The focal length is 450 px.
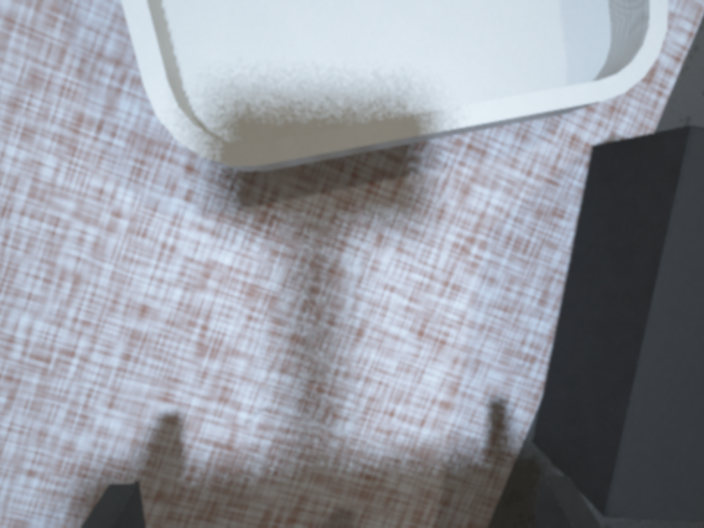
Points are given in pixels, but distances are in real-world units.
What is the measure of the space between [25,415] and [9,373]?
1.6 centimetres

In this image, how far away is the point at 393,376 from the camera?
173mm

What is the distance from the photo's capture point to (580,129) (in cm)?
16.8

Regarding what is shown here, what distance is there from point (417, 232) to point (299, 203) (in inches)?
1.73

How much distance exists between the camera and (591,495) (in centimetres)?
14.4

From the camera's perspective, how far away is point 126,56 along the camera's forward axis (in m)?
0.15

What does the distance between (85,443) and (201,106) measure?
0.12 meters

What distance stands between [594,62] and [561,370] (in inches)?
4.54

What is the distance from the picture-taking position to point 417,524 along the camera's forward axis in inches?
7.17

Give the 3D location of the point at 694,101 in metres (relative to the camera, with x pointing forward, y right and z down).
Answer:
(0.171, 0.134, -0.063)

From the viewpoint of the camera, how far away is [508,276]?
172 millimetres

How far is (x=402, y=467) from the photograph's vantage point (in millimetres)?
178

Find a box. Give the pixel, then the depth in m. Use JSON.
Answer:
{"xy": [701, 330], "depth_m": 0.132}

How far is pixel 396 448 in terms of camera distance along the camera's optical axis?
177 millimetres

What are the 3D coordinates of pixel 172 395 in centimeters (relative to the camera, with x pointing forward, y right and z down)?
(16.6, -6.4, 4.7)
